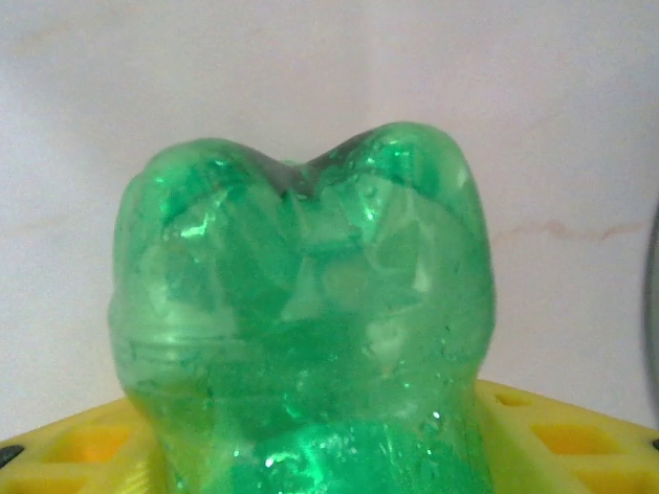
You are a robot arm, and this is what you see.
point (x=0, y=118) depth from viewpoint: 0.087 m
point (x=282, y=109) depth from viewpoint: 0.107 m
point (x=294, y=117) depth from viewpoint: 0.108 m
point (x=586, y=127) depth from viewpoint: 0.143 m
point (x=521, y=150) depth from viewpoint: 0.133 m
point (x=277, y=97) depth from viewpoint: 0.107 m
